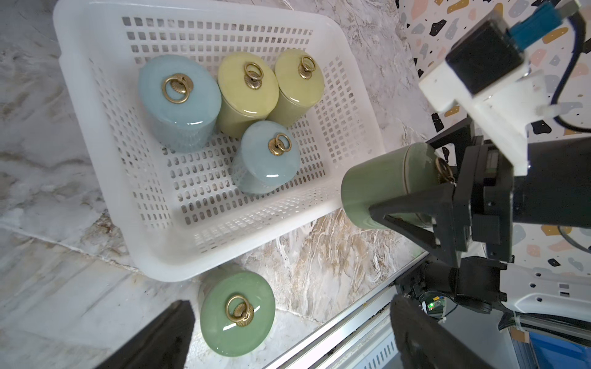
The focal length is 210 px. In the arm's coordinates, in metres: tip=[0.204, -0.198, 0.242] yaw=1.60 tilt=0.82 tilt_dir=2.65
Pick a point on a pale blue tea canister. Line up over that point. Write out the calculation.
Pale blue tea canister: pixel (179, 90)
Spot straight below the gripper: (217, 262)
Offset right in the image ≈ -0.063 m
Offset up in the image ≈ 0.168 m
Image right, in the arm's axes = (cos(yaw), sin(yaw)) = (cos(1.60), sin(1.60)) = (-0.029, 1.000)
Image up, in the arm's axes = (-sin(yaw), cos(yaw)) = (-1.000, -0.029)
Move = offset right * image right + offset up * image up = -0.063 * (-0.029, 1.000) + 0.168 * (-1.000, -0.029) = (-0.166, -0.068) m
Goal = tip + move = (0.204, -0.198) + (-0.166, -0.068) = (0.038, -0.266) m
Length of the move = sqrt((-0.166)^2 + (-0.068)^2) = 0.179 m
Lined up to begin with (within 0.02 m)? 0.179 >= 0.02, so no
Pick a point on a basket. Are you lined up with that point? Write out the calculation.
Basket: pixel (185, 218)
Spot straight below the gripper: (217, 262)
Offset right in the image ≈ -0.046 m
Offset up in the image ≈ 0.056 m
Image right, in the arm's axes = (cos(yaw), sin(yaw)) = (cos(1.60), sin(1.60)) = (-0.029, 1.000)
Image up, in the arm's axes = (-sin(yaw), cos(yaw)) = (-1.000, -0.029)
Move = offset right * image right + offset up * image up = -0.046 * (-0.029, 1.000) + 0.056 * (-1.000, -0.029) = (-0.055, -0.048) m
Goal = tip + move = (0.204, -0.198) + (-0.055, -0.048) = (0.149, -0.246) m
Length of the move = sqrt((-0.055)^2 + (-0.048)^2) = 0.073 m
Lined up (within 0.02 m)? 0.073 >= 0.02, so no
